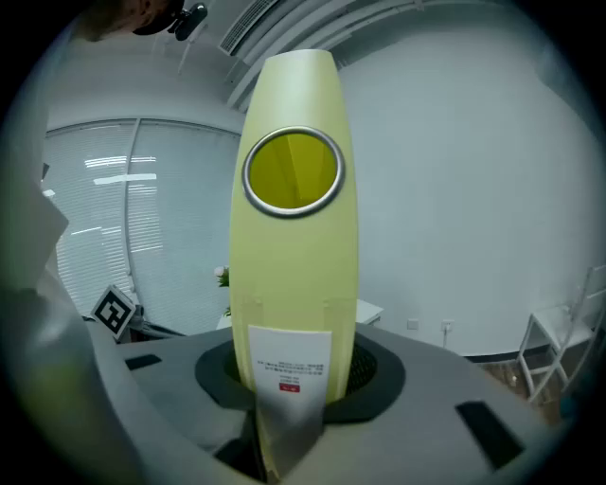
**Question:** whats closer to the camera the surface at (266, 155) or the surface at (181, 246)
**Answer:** Between the surface at (266, 155) and the surface at (181, 246), the one closer to the camera is the surface at (266, 155).

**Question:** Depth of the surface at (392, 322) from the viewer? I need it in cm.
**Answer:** The surface at (392, 322) is at a depth of 92.3 cm.

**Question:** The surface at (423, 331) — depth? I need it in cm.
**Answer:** The surface at (423, 331) lies at roughly 76.4 cm from the camera.

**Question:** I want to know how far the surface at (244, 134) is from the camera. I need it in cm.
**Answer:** The surface at (244, 134) has a depth from the camera of 6.5 cm.

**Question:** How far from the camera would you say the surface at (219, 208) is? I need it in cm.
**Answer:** By my estimate, the surface at (219, 208) is 115.8 cm from the camera.

